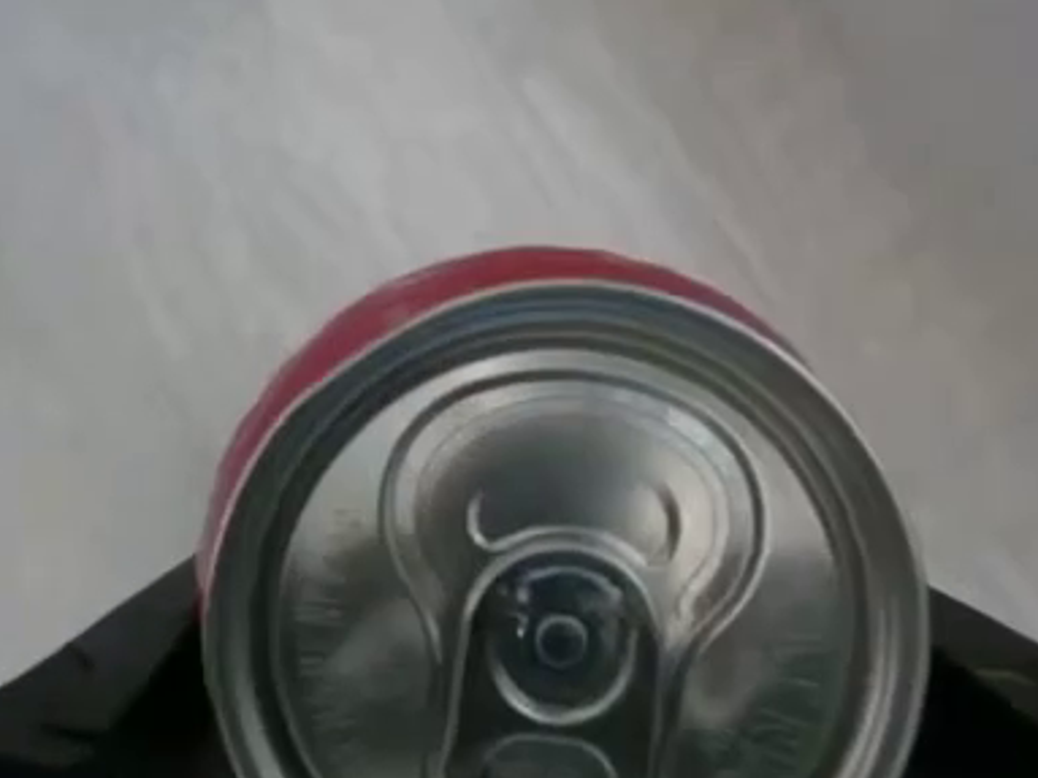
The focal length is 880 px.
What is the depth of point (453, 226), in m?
0.193
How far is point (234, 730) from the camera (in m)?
0.078
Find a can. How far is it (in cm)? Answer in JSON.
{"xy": [565, 597], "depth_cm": 8.1}
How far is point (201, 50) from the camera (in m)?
0.191
